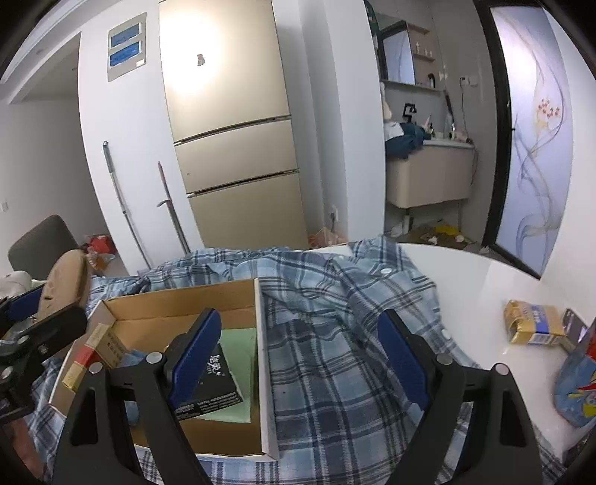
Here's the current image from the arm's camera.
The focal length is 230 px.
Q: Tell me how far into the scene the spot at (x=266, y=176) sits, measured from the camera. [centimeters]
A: 97.6
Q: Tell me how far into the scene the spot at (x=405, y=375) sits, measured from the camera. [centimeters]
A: 7.2
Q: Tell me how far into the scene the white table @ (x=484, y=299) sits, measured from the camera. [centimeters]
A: 21.1
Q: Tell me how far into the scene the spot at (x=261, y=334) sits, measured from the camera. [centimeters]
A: 17.8
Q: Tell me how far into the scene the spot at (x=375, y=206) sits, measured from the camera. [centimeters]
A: 123.6
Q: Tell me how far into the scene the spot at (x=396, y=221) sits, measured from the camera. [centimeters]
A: 175.1
